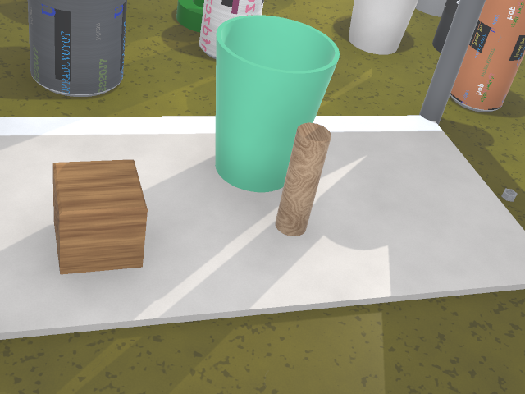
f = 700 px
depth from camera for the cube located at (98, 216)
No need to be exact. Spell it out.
thirty-eight centimetres
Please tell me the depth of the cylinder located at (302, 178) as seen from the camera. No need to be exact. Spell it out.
forty-three centimetres
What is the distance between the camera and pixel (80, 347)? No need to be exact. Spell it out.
thirty-seven centimetres
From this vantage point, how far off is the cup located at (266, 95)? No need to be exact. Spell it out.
forty-three centimetres
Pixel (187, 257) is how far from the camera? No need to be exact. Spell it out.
forty-three centimetres
